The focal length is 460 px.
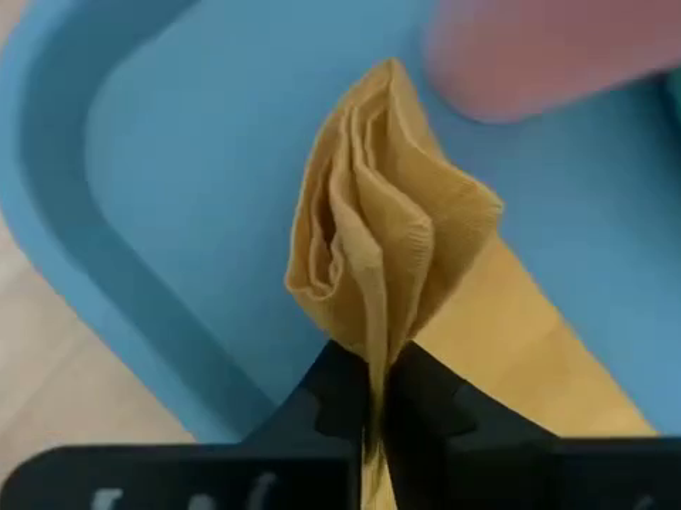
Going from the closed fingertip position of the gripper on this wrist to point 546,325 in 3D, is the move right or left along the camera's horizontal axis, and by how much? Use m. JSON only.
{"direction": "right", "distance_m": 0.073}

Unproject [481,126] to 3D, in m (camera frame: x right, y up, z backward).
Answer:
(0.055, 0.050, -0.183)

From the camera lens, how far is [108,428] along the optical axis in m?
0.146

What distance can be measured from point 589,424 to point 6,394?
20.3cm

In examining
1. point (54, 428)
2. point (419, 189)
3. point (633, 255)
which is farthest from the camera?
point (633, 255)

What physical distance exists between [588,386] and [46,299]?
19.6 cm

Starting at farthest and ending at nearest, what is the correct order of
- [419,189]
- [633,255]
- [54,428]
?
[633,255] → [54,428] → [419,189]

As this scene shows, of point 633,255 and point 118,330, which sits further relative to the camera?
point 633,255

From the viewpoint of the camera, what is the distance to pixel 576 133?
196 mm

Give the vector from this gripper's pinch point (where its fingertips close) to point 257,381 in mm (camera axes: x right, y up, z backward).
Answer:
(-33, -23, -46)

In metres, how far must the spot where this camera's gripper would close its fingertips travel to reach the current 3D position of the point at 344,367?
0.029

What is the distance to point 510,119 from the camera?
0.174 meters

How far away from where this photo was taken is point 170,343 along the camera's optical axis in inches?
5.41

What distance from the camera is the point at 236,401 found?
0.144 m

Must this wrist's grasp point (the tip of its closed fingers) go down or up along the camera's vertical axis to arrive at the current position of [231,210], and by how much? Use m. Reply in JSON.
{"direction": "up", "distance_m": 0.035}

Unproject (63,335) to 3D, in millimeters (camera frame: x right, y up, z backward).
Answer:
(-90, -26, -144)

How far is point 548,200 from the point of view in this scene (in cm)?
19.2

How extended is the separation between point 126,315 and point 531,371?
5.55 inches

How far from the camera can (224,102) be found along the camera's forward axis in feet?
0.512

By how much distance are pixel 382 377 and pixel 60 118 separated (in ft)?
0.411

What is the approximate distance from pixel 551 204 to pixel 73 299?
17.8 centimetres

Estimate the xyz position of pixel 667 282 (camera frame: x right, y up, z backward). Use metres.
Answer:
(0.141, -0.012, -0.204)

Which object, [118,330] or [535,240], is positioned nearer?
[118,330]

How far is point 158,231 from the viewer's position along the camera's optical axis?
148 mm

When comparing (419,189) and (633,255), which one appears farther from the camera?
(633,255)

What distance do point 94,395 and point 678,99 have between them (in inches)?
9.40

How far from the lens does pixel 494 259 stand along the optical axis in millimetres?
175
